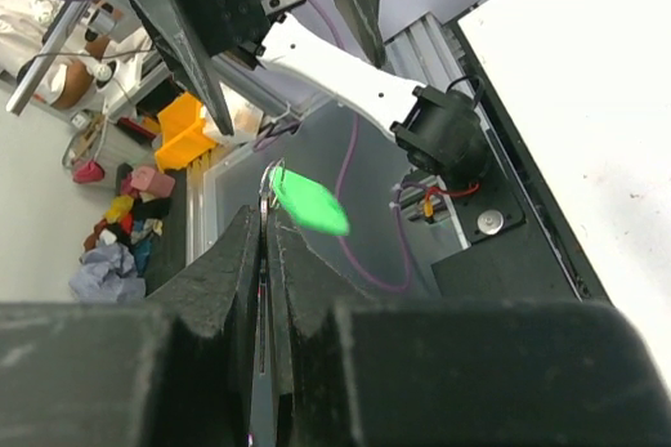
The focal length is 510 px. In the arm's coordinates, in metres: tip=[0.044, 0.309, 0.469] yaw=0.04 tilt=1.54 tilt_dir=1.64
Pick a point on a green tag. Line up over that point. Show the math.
Green tag: pixel (305, 199)
Spot straight below the gripper: (641, 425)
Gap right in the image ≈ 0.003 m
Gap up in the image ≈ 0.013 m
Image right, in the arm's axes = (cos(yaw), sin(yaw)) = (cos(0.04), sin(0.04)) = (0.999, 0.040)
Image up, in the arm's axes = (-sin(yaw), cos(yaw)) = (-0.040, 0.999)
Move = gap right * image right + gap up * image up = 0.003 * (0.999, 0.040) + 0.013 * (-0.040, 0.999) = (0.002, 0.013) m
Target = tip + move = (0.044, 0.309) + (0.002, 0.013) = (0.046, 0.322) m
Distance to move = sqrt(0.002^2 + 0.013^2) = 0.013 m
Lined up before the move (within 0.02 m)? 0.013 < 0.02, so yes
